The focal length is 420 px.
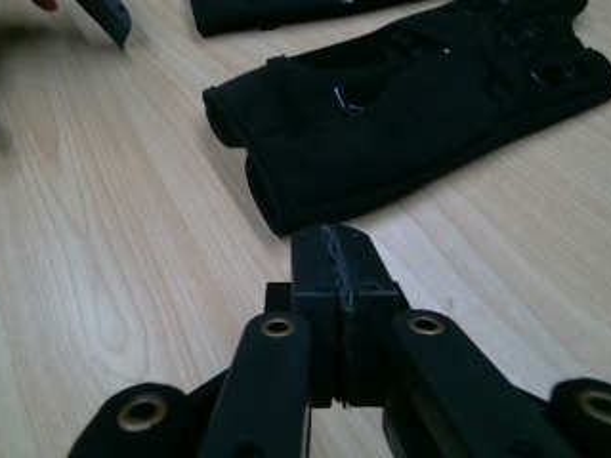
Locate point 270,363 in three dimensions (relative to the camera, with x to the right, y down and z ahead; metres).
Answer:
(-0.005, 0.020, 0.060)

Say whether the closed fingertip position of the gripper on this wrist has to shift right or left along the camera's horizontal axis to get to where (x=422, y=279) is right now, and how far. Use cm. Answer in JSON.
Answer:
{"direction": "right", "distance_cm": 3.8}

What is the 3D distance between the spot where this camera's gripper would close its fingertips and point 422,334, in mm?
48

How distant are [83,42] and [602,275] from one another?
28.8cm

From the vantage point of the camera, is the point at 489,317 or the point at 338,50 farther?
the point at 338,50

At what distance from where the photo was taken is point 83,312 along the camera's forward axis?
14.9 centimetres

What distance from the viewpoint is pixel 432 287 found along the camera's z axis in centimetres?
15.3

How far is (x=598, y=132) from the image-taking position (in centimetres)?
19.5

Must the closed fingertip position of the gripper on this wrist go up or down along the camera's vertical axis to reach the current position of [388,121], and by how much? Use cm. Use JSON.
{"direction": "up", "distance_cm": 5.2}

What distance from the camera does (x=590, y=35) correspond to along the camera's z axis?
0.774 ft

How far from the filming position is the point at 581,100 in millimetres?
196

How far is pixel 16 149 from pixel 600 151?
272 millimetres

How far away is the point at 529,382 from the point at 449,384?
0.099 meters

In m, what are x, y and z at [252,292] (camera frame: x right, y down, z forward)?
(-0.019, 0.024, 0.153)

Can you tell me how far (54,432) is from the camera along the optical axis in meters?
0.127

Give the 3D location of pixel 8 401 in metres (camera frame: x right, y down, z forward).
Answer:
(-0.098, 0.057, 0.132)

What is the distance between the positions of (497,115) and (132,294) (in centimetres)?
16.8

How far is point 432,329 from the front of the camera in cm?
7.0

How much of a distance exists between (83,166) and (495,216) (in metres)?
0.182

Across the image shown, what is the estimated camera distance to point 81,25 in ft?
0.826

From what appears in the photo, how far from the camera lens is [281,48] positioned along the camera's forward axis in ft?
0.768

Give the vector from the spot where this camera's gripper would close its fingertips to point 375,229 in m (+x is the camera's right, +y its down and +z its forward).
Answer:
(0.023, -0.006, 0.055)

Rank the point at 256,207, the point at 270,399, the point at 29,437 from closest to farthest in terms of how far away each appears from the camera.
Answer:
the point at 270,399, the point at 29,437, the point at 256,207

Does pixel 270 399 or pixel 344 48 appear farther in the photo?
pixel 344 48

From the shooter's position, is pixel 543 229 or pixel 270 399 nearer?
pixel 270 399

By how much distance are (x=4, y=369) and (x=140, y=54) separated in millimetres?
177

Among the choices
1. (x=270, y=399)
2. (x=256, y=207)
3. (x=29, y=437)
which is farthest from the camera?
(x=256, y=207)
